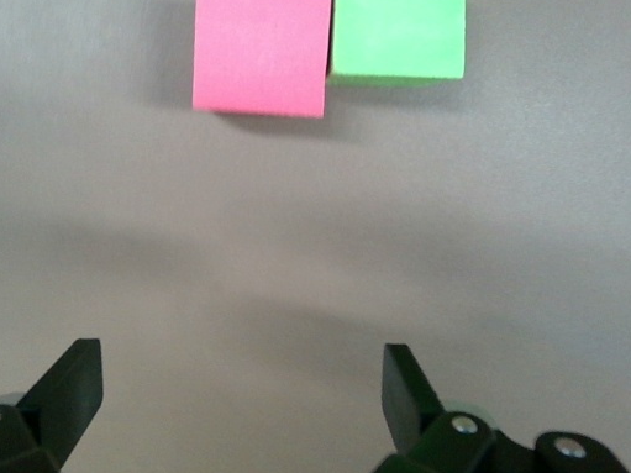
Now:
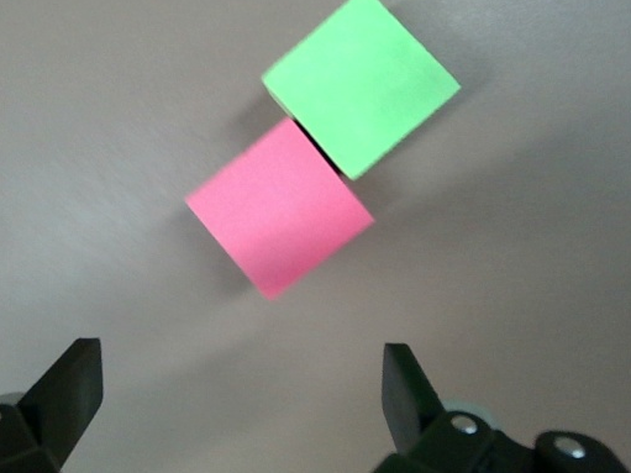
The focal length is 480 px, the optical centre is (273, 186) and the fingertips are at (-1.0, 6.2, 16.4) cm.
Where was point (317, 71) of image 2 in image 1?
out of view
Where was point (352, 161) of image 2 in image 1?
[346, 60]
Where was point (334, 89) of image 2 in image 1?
out of view
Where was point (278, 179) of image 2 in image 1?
[282, 22]
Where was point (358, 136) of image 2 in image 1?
[366, 47]
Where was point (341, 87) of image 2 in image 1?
out of view
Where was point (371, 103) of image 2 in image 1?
[396, 30]
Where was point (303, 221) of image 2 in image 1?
[272, 71]
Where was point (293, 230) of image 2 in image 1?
[259, 71]
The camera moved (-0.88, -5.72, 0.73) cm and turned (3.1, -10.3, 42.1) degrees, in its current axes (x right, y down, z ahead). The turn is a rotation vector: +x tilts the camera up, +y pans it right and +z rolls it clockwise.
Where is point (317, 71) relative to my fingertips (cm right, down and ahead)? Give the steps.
Match in image 1: out of view, so can't triangulate
Estimated depth ≈ 20.6 cm
Right of the camera = (x − centre x) × depth ÷ focal length = (317 − 273) × 20.6 ÷ 480 = 1.9 cm
Down from the camera = (y − centre y) × depth ÷ focal length = (71 − 186) × 20.6 ÷ 480 = -4.9 cm
From the fingertips = (right, down, depth) − fingertips = (1.9, -4.9, 20.6) − (-1.0, 6.2, 16.4) = (2.9, -11.1, 4.2) cm
Would the fingertips close on that exact spot? no
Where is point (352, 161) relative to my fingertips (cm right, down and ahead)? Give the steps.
Match in image 1: (346, 60)
Lens distortion: small
Corrected for the turn = (346, 60) rotated by (-3.1, 10.3, -42.1) degrees = (331, 36)
Shift in y = 36 − 161 = -125 px
Pixels from centre = 36 − 186 = -150 px
Depth = (focal length × move down − pixels from centre × move ahead) ÷ shift = (480 × (-5.72) − (-150) × 0.73) ÷ (-125) = (-2745.6 − (-109.5)) ÷ (-125) = -2636.1 ÷ (-125) = 21.1 cm
Right of the camera = (x − centre x) × depth ÷ focal length = (352 − 273) × 21.1 ÷ 480 = 3.5 cm
Down from the camera = (y − centre y) × depth ÷ focal length = (161 − 186) × 21.1 ÷ 480 = -1.1 cm
From the fingertips = (right, down, depth) − fingertips = (3.5, -1.1, 21.1) − (-1.0, 6.2, 16.4) = (4.5, -7.3, 4.7) cm
Would the fingertips close on that exact spot? no
